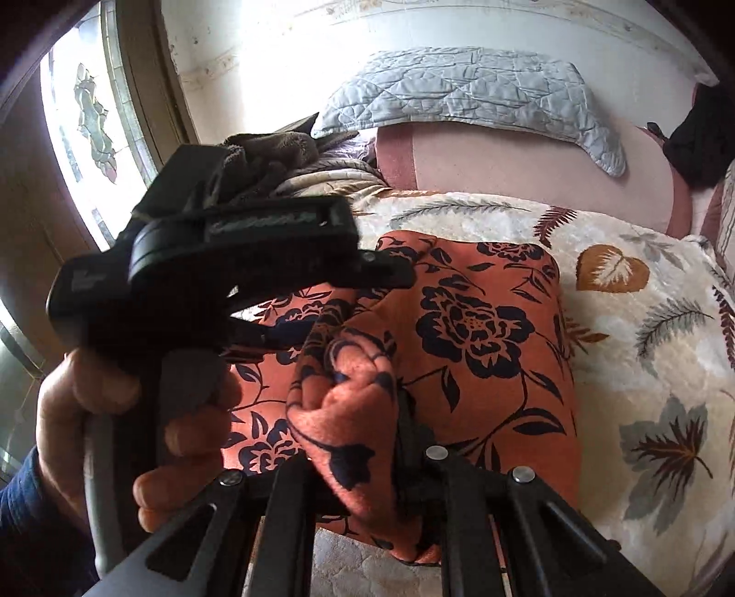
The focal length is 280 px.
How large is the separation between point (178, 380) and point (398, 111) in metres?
0.541

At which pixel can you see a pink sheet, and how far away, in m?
[506,156], 0.437 m

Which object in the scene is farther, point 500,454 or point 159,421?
point 500,454

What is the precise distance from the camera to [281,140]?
1.773 feet

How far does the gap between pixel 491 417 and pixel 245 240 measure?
0.126 m

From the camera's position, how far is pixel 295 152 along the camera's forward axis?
553 mm

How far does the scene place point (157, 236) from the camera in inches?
2.53

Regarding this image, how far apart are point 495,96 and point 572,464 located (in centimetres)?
52.2

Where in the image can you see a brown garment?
(276, 152)

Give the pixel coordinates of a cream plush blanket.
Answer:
(653, 349)

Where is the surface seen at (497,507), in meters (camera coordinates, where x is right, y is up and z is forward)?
(0.037, -0.055, 0.065)

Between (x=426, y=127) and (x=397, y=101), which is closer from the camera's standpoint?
(x=397, y=101)

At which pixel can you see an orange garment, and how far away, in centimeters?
[487,331], 15.8 centimeters

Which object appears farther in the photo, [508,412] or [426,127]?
[426,127]

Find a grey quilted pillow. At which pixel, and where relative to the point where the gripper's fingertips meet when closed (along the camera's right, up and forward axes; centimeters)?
(469, 92), offset (16.5, 43.5, 21.5)

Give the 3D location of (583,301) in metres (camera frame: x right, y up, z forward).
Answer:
(0.246, 0.026, 0.262)

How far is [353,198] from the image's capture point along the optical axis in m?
0.507

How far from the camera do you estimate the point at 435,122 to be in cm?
45.0

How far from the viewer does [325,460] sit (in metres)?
0.076

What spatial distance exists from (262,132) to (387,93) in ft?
2.274

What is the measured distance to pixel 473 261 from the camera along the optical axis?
0.731ft

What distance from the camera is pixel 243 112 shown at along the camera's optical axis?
0.778 meters
